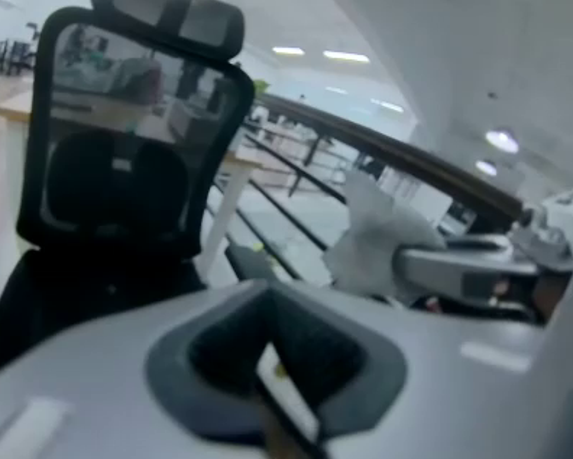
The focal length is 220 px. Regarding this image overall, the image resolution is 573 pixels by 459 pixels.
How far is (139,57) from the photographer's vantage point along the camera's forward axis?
0.981 feet

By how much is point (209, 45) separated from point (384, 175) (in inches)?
195.70

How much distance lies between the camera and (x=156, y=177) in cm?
43.0

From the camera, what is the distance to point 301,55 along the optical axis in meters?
4.772

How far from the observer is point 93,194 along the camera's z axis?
0.360m

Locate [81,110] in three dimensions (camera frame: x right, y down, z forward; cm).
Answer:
(-40.9, -21.2, 27.9)

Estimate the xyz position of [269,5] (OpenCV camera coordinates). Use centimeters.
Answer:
(-24.1, -456.8, 296.8)

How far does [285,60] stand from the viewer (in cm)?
539.9

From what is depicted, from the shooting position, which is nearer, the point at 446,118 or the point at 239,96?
the point at 239,96

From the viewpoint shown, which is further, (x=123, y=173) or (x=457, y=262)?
(x=123, y=173)

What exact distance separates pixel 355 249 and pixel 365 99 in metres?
5.907

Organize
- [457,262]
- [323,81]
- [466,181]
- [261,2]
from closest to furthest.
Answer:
[457,262] → [466,181] → [261,2] → [323,81]

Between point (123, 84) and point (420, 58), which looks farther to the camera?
point (420, 58)

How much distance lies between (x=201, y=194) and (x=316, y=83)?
594.3 cm

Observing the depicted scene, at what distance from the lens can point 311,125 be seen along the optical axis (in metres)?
0.719

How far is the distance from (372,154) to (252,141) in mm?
588

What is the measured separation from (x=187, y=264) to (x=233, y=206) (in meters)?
0.311

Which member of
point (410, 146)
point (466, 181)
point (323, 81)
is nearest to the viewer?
point (466, 181)

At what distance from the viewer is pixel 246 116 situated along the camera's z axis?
19.47 inches

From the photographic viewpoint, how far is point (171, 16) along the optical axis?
11.36 inches

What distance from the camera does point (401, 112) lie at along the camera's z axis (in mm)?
4370

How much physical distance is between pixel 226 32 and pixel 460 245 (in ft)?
1.879

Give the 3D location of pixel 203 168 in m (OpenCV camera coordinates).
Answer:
(-0.204, -0.144, 0.492)
